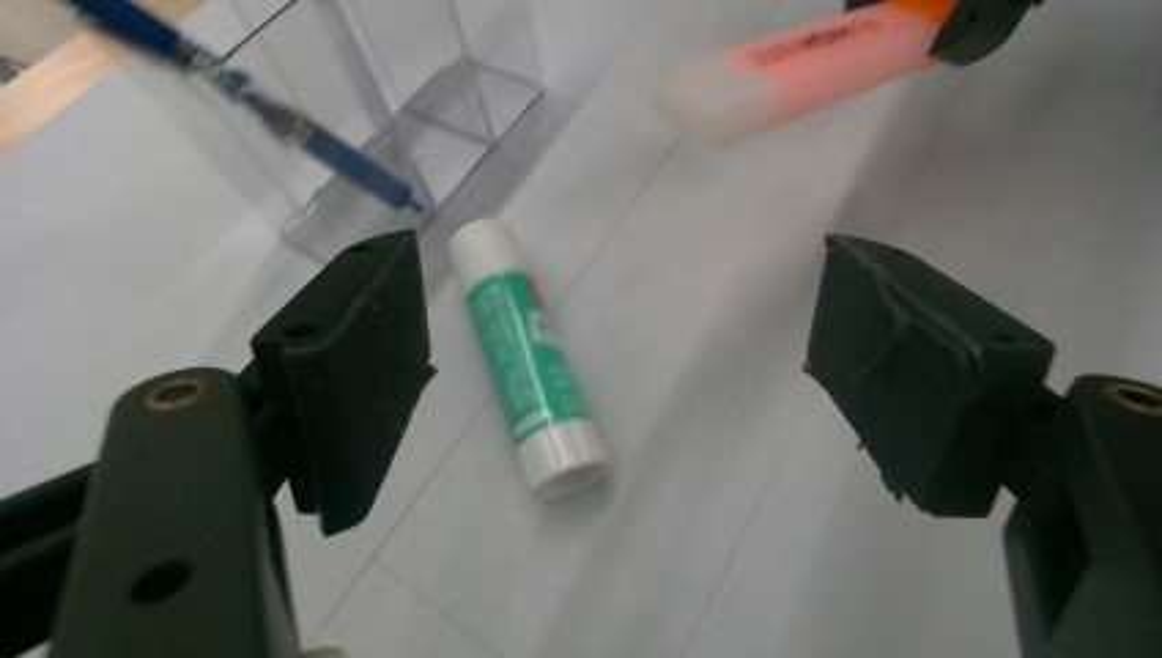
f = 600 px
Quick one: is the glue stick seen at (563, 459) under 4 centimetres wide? yes
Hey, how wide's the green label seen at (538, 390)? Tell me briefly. I'd say 2.3 centimetres.
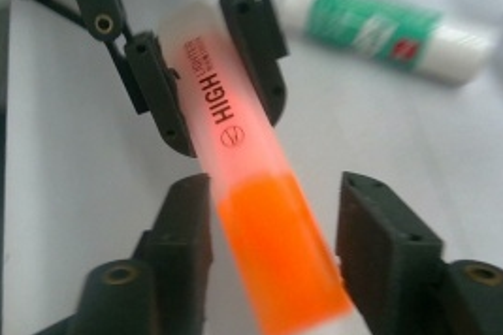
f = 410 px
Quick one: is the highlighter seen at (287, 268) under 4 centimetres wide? yes
